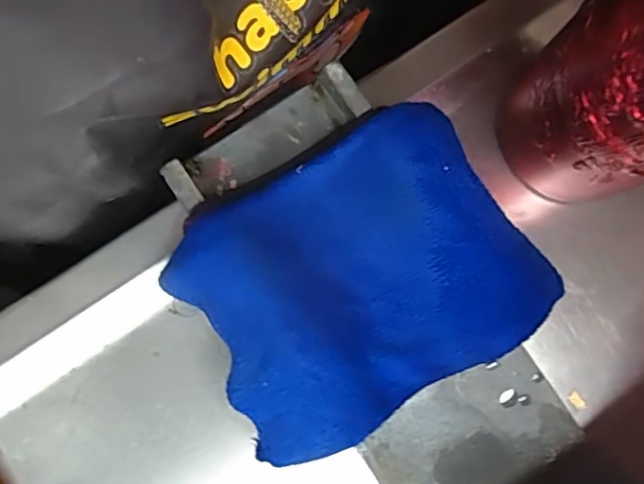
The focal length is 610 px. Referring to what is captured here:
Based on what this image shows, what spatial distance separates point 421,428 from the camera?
1.000 ft

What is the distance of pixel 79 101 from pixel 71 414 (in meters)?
0.179

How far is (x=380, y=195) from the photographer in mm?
280

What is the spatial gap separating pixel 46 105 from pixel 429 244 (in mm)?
166

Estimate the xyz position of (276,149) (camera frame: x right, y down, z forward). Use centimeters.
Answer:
(-2.4, -4.7, 31.1)

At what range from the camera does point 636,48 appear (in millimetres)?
201

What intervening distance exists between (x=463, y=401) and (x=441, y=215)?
0.323 feet

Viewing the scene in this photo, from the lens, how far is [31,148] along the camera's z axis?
0.214 metres

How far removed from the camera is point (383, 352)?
0.277 m

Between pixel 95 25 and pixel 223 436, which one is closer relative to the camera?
pixel 95 25

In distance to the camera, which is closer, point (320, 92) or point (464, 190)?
point (464, 190)

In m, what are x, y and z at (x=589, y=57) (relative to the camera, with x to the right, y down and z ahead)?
(0.099, -0.069, 0.225)

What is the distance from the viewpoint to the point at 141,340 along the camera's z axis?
313 millimetres

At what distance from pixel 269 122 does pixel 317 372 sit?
13.1cm

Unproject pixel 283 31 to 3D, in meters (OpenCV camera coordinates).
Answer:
(-0.016, -0.086, 0.246)

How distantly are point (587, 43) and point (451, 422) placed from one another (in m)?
0.185

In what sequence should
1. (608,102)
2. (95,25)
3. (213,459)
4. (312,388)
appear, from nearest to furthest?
1. (95,25)
2. (608,102)
3. (312,388)
4. (213,459)

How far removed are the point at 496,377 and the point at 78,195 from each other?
22.0 cm

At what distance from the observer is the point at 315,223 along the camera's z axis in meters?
0.280

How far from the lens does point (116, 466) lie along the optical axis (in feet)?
1.007

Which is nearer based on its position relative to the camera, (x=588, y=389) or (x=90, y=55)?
(x=90, y=55)

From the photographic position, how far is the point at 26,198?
0.806 ft

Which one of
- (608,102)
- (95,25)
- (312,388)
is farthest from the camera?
(312,388)
